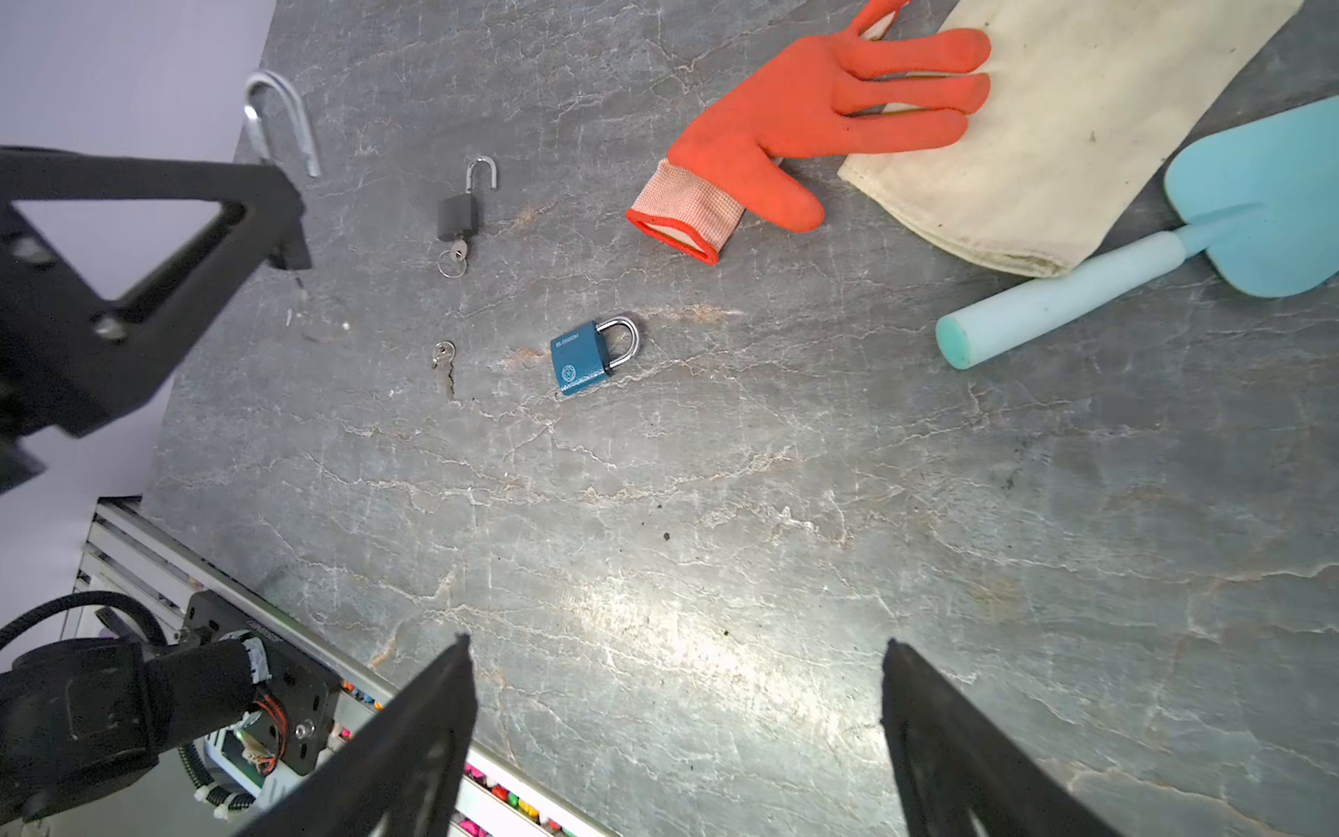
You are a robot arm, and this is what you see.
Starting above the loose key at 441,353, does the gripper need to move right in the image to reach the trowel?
Yes.
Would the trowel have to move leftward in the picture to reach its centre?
Yes.
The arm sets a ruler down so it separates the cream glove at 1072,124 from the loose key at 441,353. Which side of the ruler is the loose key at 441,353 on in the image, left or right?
Left.
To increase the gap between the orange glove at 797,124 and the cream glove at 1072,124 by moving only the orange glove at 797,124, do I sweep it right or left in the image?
Left.
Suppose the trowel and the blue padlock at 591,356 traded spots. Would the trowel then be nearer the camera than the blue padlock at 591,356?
No.
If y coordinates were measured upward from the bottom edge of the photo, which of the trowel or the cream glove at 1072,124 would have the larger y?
The cream glove.
